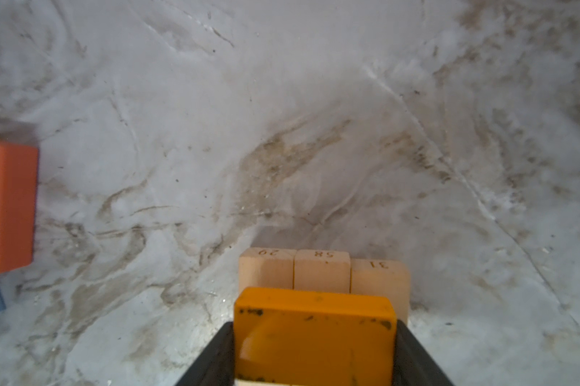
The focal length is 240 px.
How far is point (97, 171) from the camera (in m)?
0.13
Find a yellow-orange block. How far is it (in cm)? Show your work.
Pixel: (309, 339)
Edges: (235, 333), (394, 345)
Apparent size = sqrt((394 - 235)**2 + (345 - 333)**2) = 159 px
Real size ~ 5.5 cm
Distance = focal length * real size / apparent size = 240 * 5.5 / 159 = 8.3 cm
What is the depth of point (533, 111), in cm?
10.6
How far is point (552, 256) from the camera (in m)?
0.11
